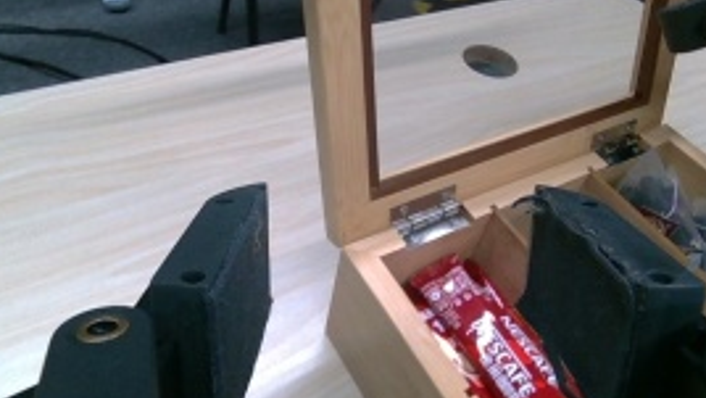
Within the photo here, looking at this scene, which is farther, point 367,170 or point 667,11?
point 667,11

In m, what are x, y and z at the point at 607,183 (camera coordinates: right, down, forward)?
(0.135, -0.008, 0.304)

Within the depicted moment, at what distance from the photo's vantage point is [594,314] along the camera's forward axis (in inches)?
3.24

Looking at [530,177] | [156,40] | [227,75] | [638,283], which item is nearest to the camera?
[638,283]

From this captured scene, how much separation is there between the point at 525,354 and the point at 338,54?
0.148 metres

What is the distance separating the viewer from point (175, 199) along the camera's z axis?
35.3cm

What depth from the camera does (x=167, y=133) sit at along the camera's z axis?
390 millimetres

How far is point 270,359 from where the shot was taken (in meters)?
0.289

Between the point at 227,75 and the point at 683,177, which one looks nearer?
the point at 683,177

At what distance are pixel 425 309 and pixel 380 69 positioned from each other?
0.367 ft

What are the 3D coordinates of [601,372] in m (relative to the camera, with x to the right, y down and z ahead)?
(0.035, 0.024, 0.080)

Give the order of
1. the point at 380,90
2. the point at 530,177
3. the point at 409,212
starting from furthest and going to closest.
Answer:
1. the point at 530,177
2. the point at 409,212
3. the point at 380,90

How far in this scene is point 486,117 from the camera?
0.912 feet

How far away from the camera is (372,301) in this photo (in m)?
0.240

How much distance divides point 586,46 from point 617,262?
0.255 metres

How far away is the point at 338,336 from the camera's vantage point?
0.288 m

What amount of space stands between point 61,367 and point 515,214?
25.2cm

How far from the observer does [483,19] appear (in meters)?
0.256

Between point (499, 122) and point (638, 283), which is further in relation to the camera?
point (499, 122)

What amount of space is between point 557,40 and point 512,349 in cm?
15.5

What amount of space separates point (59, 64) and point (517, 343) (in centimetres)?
145.0

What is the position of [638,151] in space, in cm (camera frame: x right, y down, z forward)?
(16.4, -2.7, 32.7)

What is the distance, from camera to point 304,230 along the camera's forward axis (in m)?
0.349
